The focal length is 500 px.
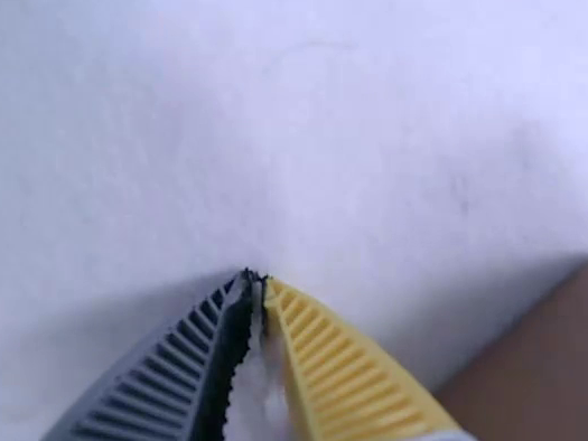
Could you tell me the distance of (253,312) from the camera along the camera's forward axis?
0.136 m

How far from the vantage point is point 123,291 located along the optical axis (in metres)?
0.139

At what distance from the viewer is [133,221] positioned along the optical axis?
13.6cm

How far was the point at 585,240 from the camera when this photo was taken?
15.5 centimetres

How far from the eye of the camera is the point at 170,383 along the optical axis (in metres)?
0.093

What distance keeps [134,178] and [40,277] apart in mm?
37

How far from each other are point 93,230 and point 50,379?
0.044 metres

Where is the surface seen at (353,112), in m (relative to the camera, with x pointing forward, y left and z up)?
(0.139, -0.016, 0.030)

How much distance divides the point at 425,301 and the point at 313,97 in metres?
0.068

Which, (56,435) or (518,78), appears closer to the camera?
(56,435)

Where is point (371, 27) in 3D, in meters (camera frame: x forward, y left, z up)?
(0.136, -0.021, 0.052)

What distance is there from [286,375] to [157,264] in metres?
0.051

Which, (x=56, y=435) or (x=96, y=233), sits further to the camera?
(x=96, y=233)

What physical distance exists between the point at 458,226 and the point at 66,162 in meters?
0.110

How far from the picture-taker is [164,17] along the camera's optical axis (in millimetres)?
129

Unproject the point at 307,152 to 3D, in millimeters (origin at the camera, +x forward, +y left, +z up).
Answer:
(139, -4, 19)

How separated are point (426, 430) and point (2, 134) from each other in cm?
12.0

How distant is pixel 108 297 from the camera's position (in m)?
0.139

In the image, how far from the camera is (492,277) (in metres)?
0.152

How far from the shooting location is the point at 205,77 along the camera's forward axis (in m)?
0.132

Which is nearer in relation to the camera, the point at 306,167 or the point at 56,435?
the point at 56,435
